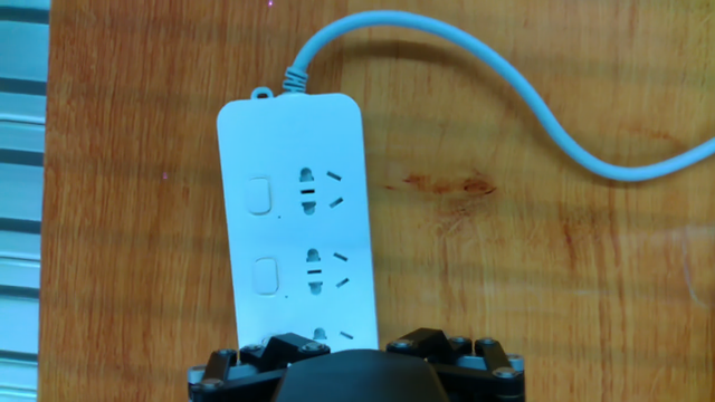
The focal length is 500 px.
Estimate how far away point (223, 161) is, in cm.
25.9
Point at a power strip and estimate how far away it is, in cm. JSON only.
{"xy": [292, 146], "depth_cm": 25.8}
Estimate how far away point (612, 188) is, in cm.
28.6
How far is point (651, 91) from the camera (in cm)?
28.0
